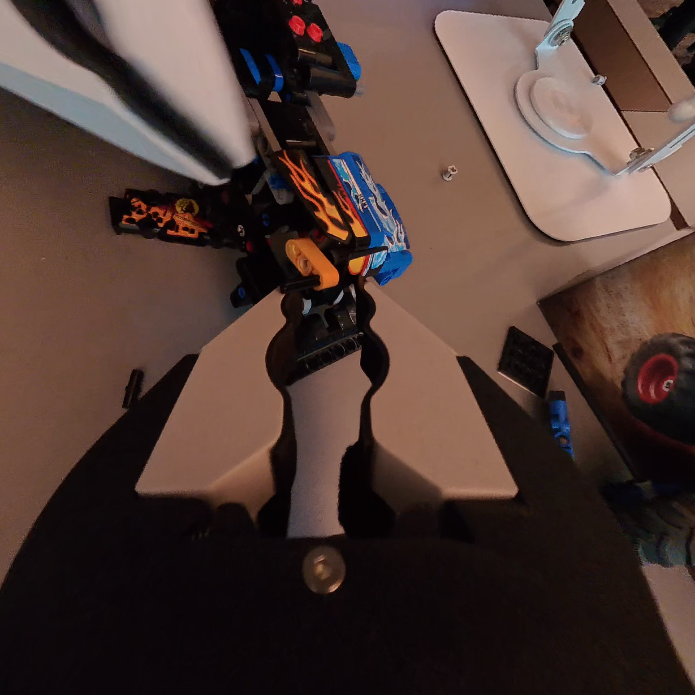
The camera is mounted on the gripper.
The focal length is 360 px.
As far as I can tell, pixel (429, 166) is twenty-four centimetres from the camera.
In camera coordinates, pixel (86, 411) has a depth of fourteen centimetres.
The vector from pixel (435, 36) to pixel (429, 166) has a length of fourteen centimetres.
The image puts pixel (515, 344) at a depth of twenty-two centimetres.
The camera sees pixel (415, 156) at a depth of twenty-four centimetres.
